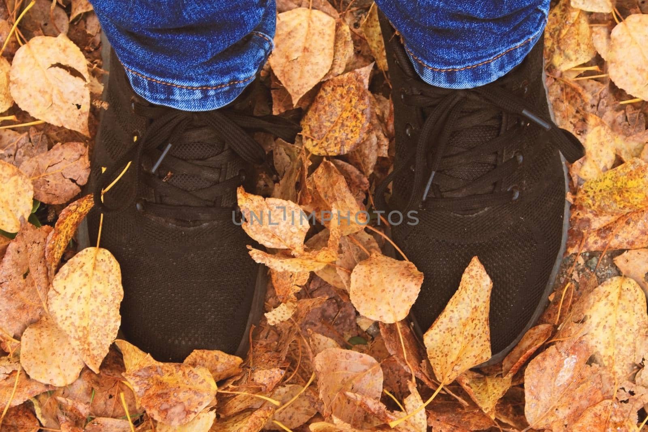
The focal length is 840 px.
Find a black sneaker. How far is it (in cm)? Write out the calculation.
Position in the image: (479, 190)
Edge pixels: (384, 16), (510, 347)
Size in pixels = √((510 - 384)² + (347 - 16)²) = 354 px
Actual size ≈ 22.1 cm
Distance from the camera = focal length · actual size / size in pixels = 840 · 22.1 / 354 = 52.4 cm
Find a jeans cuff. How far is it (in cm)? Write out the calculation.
Position in the image: (208, 88)
Edge pixels: (139, 95), (265, 61)
Size in pixels = √((265 - 139)² + (95 - 61)²) = 131 px
Actual size ≈ 7.3 cm
Distance from the camera = focal length · actual size / size in pixels = 840 · 7.3 / 131 = 46.8 cm
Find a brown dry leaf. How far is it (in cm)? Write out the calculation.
Position in the image: (462, 326)
Edge pixels: (444, 383), (482, 265)
Size in pixels = √((482 - 444)² + (383 - 265)²) = 124 px
Actual size ≈ 7.7 cm
Distance from the camera = focal length · actual size / size in pixels = 840 · 7.7 / 124 = 52.2 cm
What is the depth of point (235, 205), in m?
0.53
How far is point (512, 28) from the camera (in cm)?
45.1
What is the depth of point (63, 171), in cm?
55.9
